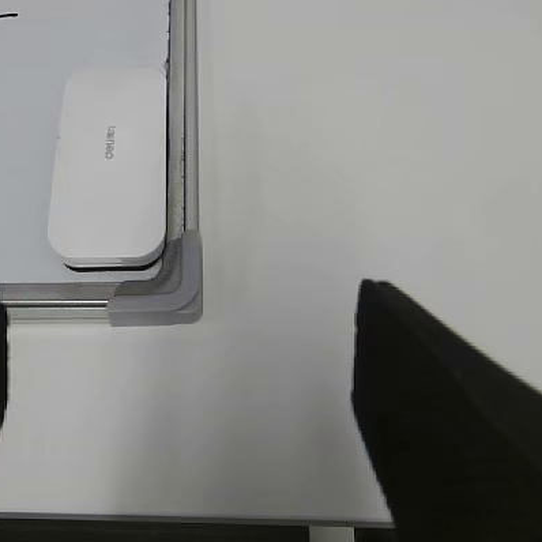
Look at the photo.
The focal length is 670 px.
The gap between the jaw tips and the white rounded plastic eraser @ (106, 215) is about 0.221 m.
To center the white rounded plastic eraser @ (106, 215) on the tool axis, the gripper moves 0.032 m to the left and 0.079 m down.
